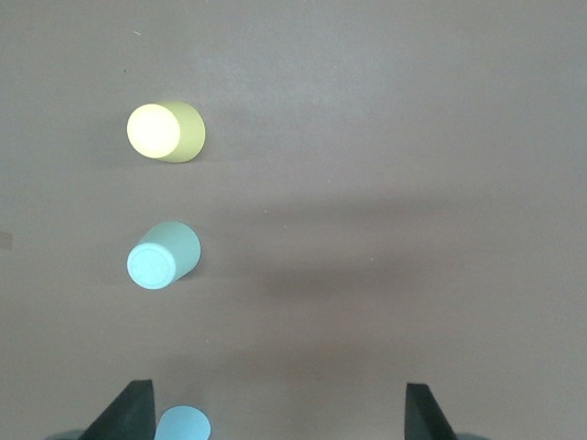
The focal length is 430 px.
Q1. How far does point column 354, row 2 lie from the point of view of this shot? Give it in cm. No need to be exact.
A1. Somewhere near 51cm.

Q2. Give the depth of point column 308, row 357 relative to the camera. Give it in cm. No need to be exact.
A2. The camera is 60cm from point column 308, row 357.

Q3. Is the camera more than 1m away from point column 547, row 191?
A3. no

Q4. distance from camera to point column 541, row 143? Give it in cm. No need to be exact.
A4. It's about 53cm away.

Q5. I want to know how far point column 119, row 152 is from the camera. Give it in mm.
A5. Roughly 552mm.

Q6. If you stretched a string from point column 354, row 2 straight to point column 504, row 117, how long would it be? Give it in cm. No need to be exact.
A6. Around 23cm, point to point.

